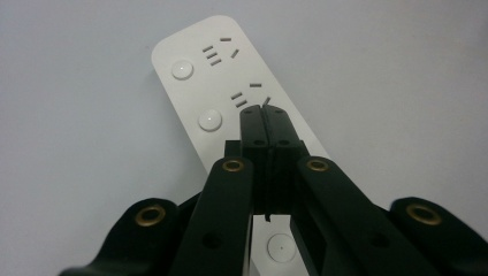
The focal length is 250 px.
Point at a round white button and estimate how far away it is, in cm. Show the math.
Pixel: (211, 117)
Endpoints: (202, 128), (218, 113)
Span in pixels = √((218 − 202)² + (128 − 113)²) = 22 px
Actual span ≈ 1.4 cm
Distance from the camera = focal length × actual span ÷ span in pixels = 250 × 1.4 ÷ 22 = 15.9 cm
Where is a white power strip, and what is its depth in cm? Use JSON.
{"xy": [214, 73], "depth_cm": 16.6}
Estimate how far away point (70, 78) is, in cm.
20.9
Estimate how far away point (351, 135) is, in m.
0.18
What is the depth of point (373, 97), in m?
0.19
